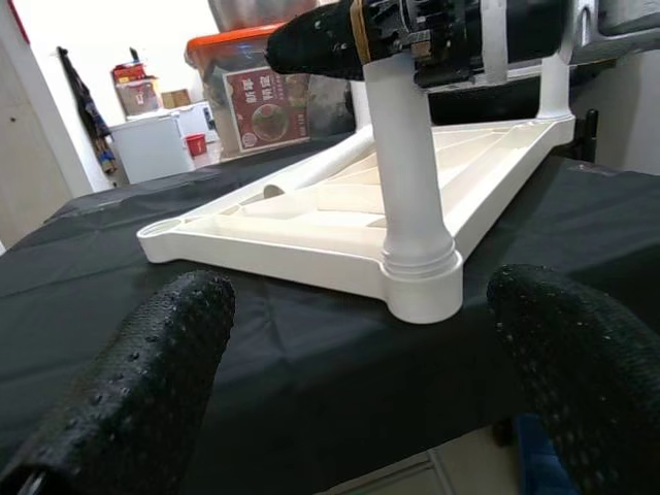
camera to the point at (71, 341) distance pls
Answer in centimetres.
The point at (71, 341) sits 29.4cm from the camera.

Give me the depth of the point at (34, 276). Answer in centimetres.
Relative to the camera, the point at (34, 276) sits at a depth of 43.3cm.

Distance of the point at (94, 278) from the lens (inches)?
Along the camera's viewing axis, the point at (94, 278) is 15.8in out.

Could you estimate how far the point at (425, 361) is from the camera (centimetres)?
The point at (425, 361) lies at roughly 23.4cm from the camera.

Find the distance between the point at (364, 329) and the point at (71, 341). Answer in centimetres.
In the real scene, the point at (364, 329) and the point at (71, 341) are separated by 20.7cm, point to point.

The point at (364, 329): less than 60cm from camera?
Yep.

